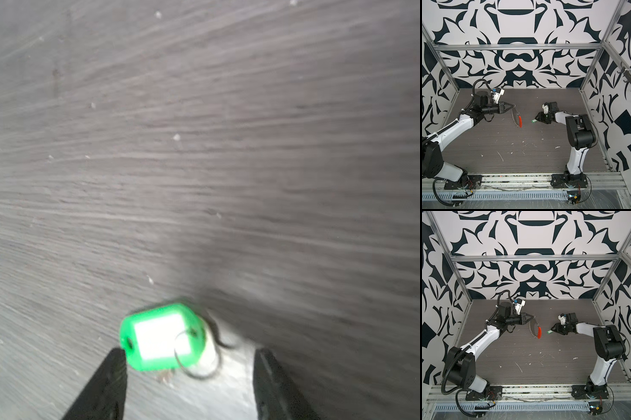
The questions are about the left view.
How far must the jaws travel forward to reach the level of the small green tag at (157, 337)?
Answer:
Approximately 1.8 cm.
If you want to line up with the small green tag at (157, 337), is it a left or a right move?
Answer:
Confirmed: left.
